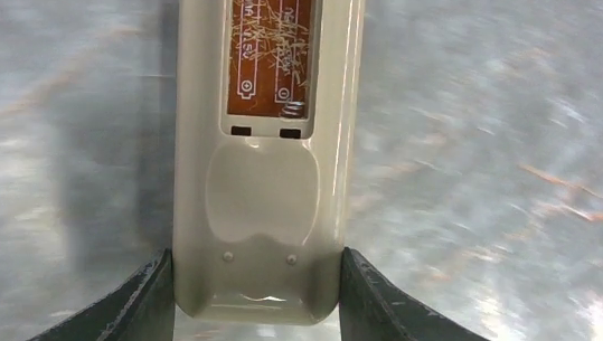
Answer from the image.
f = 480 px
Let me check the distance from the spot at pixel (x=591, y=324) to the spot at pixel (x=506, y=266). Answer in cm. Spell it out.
Six centimetres
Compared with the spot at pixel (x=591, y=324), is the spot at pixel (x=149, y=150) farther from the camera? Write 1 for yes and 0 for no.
0
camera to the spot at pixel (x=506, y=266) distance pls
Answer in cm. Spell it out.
Twenty centimetres
